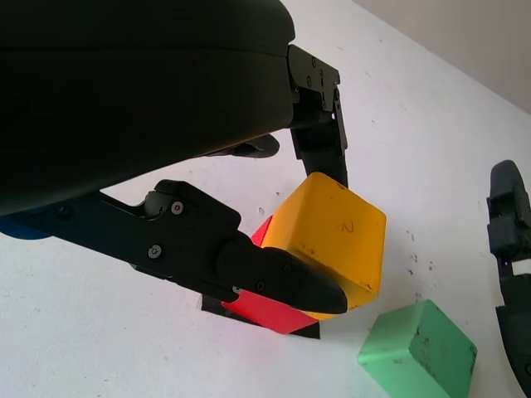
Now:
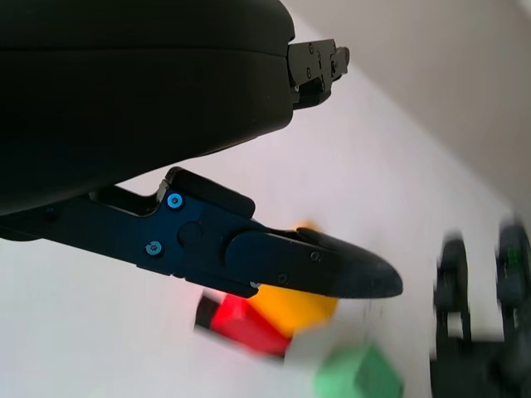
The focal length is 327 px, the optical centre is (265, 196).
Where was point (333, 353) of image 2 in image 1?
[380, 318]
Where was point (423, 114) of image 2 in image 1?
[449, 40]
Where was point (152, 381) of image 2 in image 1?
[156, 373]
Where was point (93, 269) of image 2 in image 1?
[68, 249]
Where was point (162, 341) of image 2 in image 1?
[163, 325]
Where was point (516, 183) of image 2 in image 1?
out of view
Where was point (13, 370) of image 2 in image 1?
out of view
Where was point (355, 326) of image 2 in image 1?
[402, 284]
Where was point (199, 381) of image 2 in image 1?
[216, 368]
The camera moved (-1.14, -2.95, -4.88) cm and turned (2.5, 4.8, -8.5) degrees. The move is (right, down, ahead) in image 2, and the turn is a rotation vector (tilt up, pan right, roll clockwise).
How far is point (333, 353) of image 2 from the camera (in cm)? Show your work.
Match in image 1: (380, 318)
Lens distortion: small
Without the rotation = (380, 318) rotated by (-2.5, -4.8, 8.5) degrees = (332, 345)
Disparity in y = 345 - 353 = -8 px, too small to triangulate
Depth by eye ~ 28.8 cm
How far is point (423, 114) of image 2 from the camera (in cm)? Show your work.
Match in image 1: (449, 40)
Lens distortion: small
Without the rotation = (449, 40) rotated by (-2.5, -4.8, 8.5) degrees = (430, 88)
Disparity in y = 88 - 114 = -26 px
Pixels from centre = 88 - 196 = -108 px
Depth = (focal length * move down - pixels from centre * move ahead) / disparity = (327 * (-2.95) - (-108) * (-4.88)) / (-26) = (-964.65 - 527.04) / (-26) = -1491.69 / (-26) = 57.4 cm
